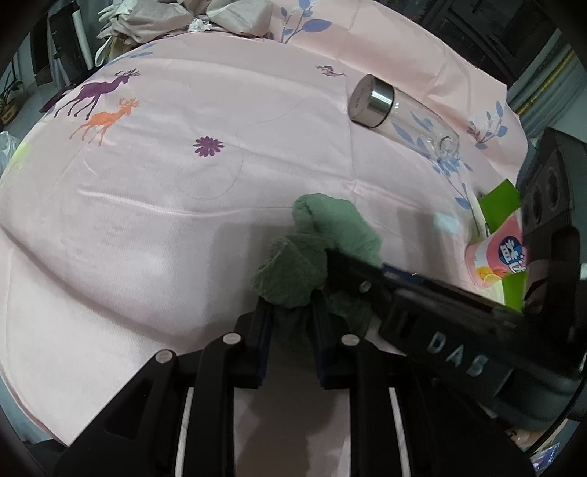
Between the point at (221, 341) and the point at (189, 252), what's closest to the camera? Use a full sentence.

Depth-wise, of the point at (221, 341) and the point at (189, 252), the nearer is the point at (221, 341).

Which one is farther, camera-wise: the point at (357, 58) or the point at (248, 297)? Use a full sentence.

Depth comparison of the point at (357, 58) and the point at (248, 297): the farther is the point at (357, 58).

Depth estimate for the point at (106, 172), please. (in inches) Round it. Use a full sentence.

The range from the camera to the point at (106, 172) is 5in.

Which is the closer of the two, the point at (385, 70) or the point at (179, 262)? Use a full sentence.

Of the point at (179, 262) and the point at (385, 70), the one nearer the lens is the point at (179, 262).

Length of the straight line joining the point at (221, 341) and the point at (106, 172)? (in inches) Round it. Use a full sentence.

The distance of the point at (221, 341) from the point at (106, 172) is about 6in.

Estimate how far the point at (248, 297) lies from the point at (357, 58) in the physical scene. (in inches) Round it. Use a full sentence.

The direct distance between the point at (357, 58) and the point at (248, 297) works out to 22in.

